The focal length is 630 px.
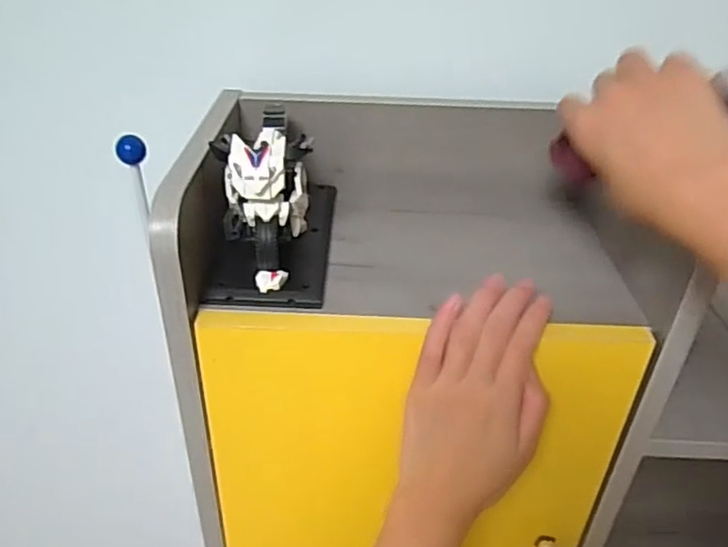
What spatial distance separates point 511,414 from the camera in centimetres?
37.4

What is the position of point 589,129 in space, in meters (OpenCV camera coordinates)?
(0.125, -0.079, 0.358)

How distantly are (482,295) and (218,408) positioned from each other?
19.8 cm

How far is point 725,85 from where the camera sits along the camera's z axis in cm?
34.1

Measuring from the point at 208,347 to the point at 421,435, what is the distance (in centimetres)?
14.7

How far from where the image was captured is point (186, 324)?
0.385m

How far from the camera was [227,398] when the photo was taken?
43.0 centimetres

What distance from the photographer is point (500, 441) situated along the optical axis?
37.2cm

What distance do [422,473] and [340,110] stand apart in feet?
0.988

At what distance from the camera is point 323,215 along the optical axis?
0.495 metres

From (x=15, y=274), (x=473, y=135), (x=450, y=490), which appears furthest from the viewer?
(x=15, y=274)

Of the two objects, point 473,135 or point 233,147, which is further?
point 473,135

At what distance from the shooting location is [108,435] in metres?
1.962

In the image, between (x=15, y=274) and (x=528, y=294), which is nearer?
(x=528, y=294)

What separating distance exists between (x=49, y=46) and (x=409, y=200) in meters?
0.445

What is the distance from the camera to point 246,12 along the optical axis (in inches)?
30.81

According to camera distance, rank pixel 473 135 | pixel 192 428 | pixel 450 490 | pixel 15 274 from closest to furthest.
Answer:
pixel 450 490, pixel 192 428, pixel 473 135, pixel 15 274

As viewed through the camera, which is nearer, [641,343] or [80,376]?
[641,343]

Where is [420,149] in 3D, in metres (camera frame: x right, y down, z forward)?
(0.047, -0.104, 0.540)

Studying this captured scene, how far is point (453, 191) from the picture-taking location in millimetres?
551

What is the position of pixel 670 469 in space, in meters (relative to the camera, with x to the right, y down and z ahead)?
(0.358, 0.229, 0.735)

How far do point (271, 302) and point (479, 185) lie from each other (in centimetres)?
23.0

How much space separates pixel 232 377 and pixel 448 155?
261 millimetres
